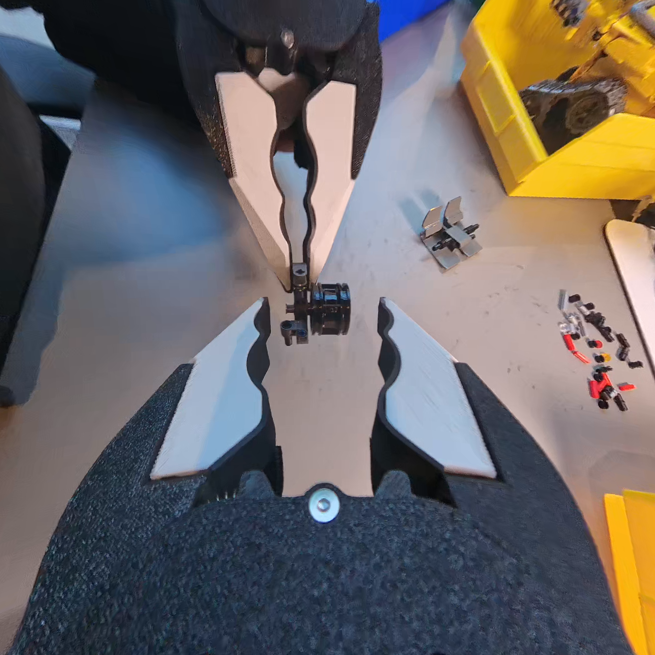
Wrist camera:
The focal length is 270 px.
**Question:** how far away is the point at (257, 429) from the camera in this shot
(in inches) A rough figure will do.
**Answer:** 3 inches.

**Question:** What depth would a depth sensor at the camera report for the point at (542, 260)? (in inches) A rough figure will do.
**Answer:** 12 inches.

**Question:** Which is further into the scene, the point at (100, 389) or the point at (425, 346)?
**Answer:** The point at (100, 389).

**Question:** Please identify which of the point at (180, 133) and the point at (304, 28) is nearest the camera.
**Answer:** The point at (304, 28).

